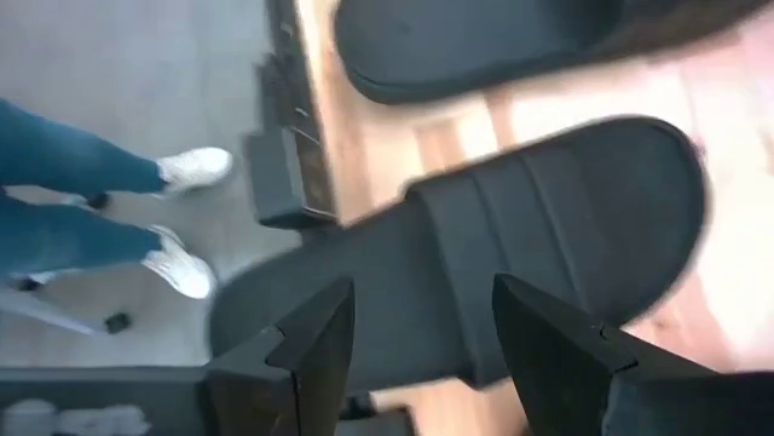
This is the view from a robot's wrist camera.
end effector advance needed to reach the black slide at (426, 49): 0.125m
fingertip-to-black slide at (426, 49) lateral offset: right: 0.009m
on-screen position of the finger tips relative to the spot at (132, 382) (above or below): above
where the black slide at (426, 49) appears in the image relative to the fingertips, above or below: above
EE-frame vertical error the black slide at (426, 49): up: 0.068m
